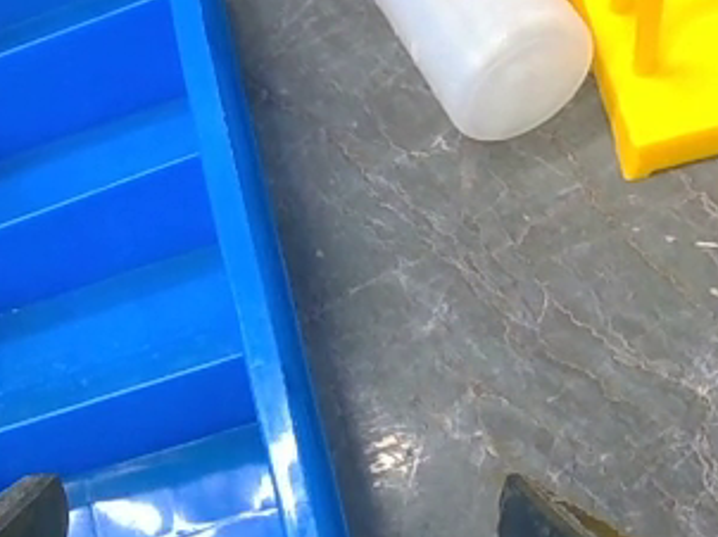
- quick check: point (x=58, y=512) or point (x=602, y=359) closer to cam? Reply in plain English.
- The closer one is point (x=58, y=512).
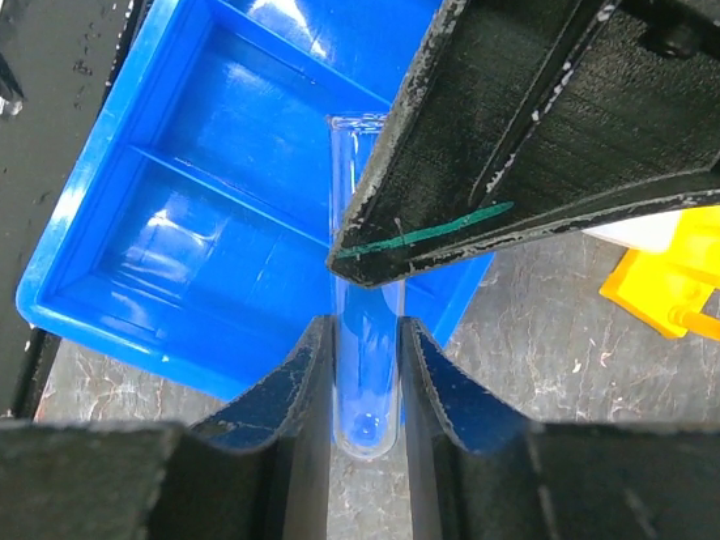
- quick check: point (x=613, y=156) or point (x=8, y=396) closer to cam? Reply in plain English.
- The closer one is point (x=613, y=156).
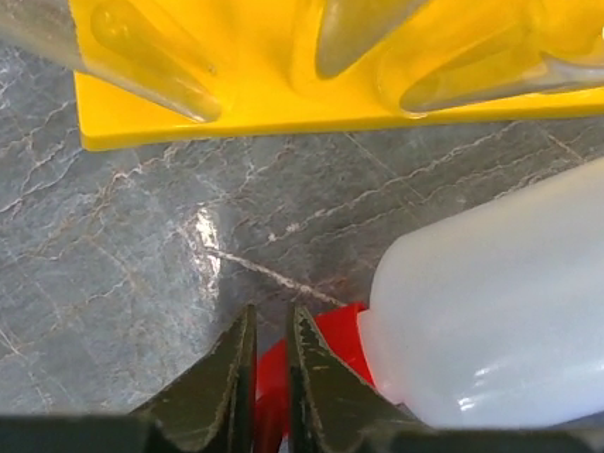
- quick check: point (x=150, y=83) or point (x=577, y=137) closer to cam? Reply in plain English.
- The closer one is point (x=150, y=83).
